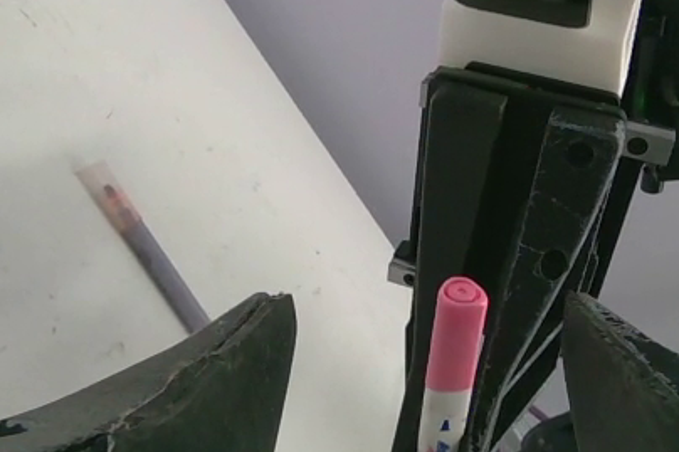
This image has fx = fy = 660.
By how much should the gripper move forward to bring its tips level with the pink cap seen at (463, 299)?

roughly 0.6 cm

